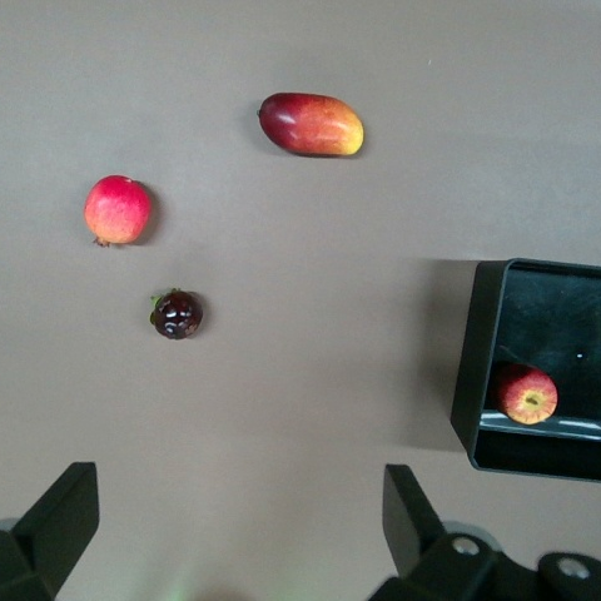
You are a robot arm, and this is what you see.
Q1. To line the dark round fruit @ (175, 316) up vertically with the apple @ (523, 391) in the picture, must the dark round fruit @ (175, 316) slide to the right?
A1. yes

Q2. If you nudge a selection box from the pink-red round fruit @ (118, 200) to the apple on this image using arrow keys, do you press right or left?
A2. right

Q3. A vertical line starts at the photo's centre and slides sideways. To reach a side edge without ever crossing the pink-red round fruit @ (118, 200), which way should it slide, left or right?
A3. right

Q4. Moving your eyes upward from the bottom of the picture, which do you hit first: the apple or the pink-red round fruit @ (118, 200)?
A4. the apple

